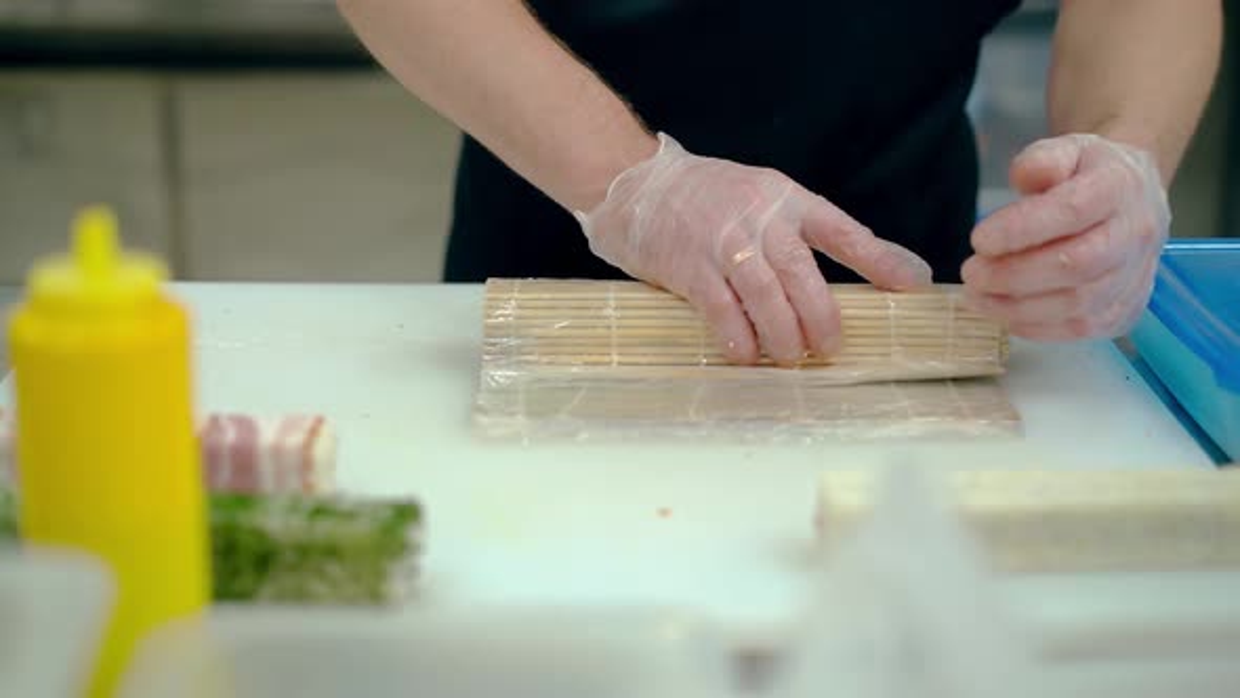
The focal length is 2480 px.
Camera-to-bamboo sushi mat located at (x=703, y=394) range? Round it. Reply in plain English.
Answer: The depth is 1.2 m.
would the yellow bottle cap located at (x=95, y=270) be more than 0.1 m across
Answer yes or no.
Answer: No.
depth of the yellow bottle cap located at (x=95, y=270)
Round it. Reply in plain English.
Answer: Roughly 0.9 m.
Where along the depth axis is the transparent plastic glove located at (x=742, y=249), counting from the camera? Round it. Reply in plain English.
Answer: I'd say 1.2 m.
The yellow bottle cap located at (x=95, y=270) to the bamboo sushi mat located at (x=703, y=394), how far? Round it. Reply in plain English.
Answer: About 0.4 m apart.
